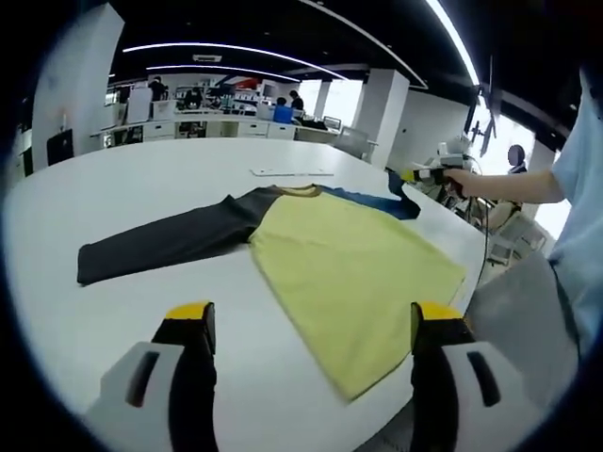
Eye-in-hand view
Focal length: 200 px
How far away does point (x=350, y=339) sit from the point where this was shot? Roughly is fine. Roughly 19 centimeters from the viewpoint.
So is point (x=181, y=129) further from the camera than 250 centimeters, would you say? yep
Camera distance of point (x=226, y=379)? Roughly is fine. About 12 centimeters from the camera.
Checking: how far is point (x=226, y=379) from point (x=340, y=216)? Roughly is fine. Somewhere around 37 centimeters.
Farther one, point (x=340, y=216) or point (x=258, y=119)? The farther one is point (x=258, y=119).
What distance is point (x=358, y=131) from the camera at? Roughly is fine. 292 centimeters.
